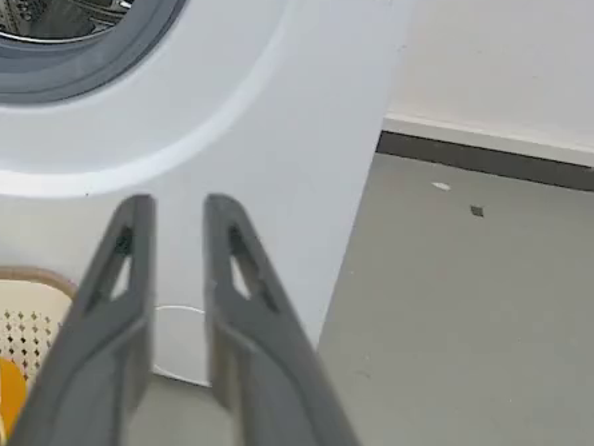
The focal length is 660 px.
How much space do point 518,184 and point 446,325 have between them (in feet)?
1.120

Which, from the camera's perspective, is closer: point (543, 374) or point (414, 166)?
point (543, 374)

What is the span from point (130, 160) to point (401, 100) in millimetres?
593

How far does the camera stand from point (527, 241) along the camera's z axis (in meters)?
0.982

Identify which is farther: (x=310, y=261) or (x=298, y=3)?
(x=310, y=261)

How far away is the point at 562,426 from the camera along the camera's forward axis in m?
0.757

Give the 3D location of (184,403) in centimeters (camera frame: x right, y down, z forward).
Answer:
(-11.6, 18.7, 68.3)

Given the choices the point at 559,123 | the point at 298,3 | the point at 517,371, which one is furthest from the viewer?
the point at 559,123

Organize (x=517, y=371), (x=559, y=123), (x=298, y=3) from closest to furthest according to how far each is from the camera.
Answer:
(x=298, y=3), (x=517, y=371), (x=559, y=123)

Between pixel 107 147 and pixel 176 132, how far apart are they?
62mm

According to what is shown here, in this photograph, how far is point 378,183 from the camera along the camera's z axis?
102.5cm

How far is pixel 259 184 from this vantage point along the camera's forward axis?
0.492m

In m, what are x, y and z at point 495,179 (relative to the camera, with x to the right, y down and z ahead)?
(0.299, -0.069, 1.082)

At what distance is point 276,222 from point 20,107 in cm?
22.4

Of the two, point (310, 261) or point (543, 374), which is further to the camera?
point (543, 374)

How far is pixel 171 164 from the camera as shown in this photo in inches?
19.35

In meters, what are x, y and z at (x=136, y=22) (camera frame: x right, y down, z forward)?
(-0.108, -0.138, 0.434)

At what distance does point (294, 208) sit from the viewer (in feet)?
1.651

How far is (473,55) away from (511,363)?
0.418 meters

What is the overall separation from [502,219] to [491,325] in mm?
214

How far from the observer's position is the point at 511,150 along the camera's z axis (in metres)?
1.043

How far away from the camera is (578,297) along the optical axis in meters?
0.914

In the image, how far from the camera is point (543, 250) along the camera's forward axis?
0.974 m
